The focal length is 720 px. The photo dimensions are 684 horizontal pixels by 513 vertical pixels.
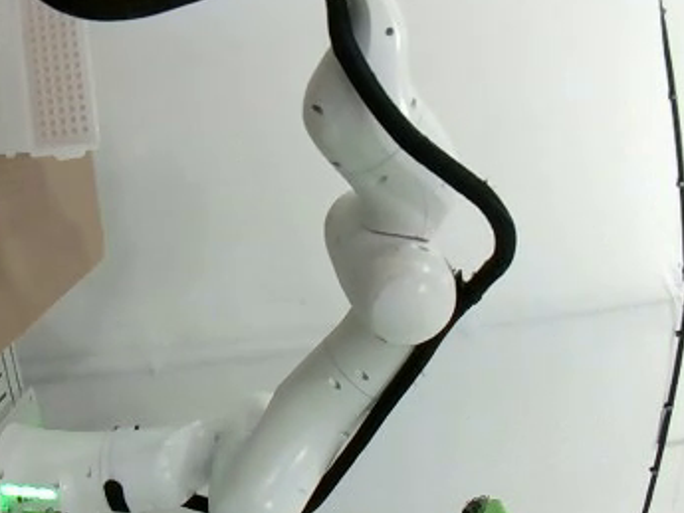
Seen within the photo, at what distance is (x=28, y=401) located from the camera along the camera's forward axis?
989mm

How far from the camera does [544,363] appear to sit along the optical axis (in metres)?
1.854

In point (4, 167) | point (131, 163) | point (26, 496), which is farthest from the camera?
point (131, 163)

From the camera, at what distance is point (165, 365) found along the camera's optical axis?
175.3 cm

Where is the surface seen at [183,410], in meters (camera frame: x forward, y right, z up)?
(1.786, -0.404, -0.398)

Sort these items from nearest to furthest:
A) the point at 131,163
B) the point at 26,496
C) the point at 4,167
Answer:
the point at 4,167
the point at 26,496
the point at 131,163

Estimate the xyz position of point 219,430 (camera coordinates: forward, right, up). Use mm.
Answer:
(931, -162, -233)

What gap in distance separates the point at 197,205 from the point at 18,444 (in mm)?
896

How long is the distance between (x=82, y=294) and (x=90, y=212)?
2.648 ft

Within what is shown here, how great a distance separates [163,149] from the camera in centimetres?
161.7

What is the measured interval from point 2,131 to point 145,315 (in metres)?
1.199

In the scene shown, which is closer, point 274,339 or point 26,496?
point 26,496

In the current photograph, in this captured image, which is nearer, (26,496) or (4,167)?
(4,167)

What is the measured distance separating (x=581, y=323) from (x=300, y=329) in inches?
29.42

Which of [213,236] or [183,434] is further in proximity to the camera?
[213,236]

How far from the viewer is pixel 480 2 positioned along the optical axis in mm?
1641

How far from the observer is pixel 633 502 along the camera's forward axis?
1.992m

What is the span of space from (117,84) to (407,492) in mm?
1296

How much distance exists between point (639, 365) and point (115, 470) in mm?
1528

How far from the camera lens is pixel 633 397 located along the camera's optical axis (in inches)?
75.23

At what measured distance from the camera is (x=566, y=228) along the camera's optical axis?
1.782 meters

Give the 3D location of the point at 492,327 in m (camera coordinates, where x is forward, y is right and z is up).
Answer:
(1.816, 0.390, -0.179)

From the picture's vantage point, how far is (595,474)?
6.424 feet
